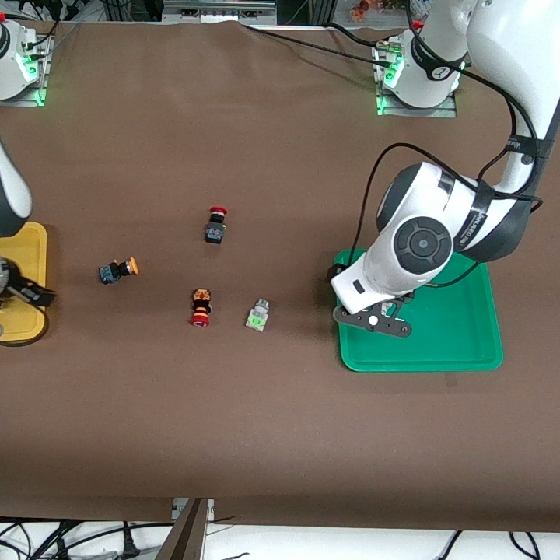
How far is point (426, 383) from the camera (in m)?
1.035
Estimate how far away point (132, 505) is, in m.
0.965
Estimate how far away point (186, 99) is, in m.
1.244
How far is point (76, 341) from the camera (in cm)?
106.3
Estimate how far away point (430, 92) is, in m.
1.211
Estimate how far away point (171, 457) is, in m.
0.990
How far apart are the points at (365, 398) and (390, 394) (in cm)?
5.4
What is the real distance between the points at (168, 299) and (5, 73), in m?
0.675
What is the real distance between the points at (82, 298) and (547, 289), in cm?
100.7
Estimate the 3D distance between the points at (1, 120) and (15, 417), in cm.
71.0
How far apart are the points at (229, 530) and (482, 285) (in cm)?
72.7
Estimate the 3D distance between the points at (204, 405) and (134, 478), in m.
0.191
